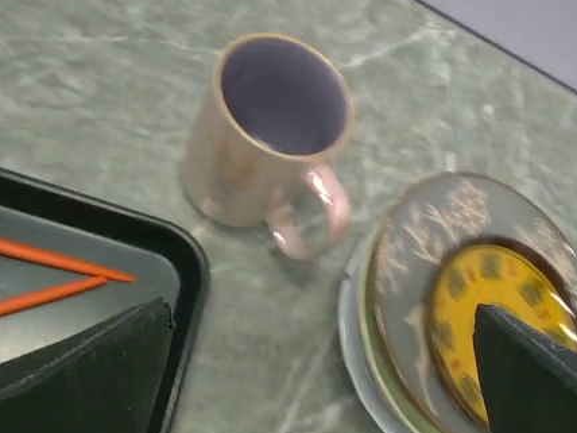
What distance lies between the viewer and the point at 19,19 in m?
0.408

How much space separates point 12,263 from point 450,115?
408 millimetres

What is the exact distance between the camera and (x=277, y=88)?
13.39 inches

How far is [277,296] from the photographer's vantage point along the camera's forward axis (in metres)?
0.391

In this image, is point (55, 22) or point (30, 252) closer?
point (30, 252)

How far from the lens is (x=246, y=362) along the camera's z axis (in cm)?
36.4

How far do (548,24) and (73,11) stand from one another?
1.576 feet

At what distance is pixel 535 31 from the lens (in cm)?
58.9

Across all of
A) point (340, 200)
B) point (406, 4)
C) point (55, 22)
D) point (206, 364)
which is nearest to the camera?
point (340, 200)

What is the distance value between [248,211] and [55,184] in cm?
12.8

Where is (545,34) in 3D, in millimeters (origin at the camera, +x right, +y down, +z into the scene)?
(294, -209, 589)

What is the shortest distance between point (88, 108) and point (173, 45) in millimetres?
92

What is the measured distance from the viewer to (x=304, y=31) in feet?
1.649

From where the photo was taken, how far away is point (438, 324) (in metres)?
0.340

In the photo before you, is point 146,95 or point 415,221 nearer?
point 415,221

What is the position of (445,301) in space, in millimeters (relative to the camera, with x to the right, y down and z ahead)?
(108, 59, 352)

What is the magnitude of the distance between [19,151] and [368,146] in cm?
27.3

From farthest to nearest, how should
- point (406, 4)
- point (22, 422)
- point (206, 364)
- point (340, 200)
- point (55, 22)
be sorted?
1. point (406, 4)
2. point (55, 22)
3. point (206, 364)
4. point (340, 200)
5. point (22, 422)

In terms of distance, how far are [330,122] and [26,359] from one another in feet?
0.842

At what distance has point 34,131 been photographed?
0.378 m

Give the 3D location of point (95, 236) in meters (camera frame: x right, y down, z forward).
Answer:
(-0.126, 0.014, 0.361)

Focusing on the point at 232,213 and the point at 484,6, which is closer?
the point at 232,213

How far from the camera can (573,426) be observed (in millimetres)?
78
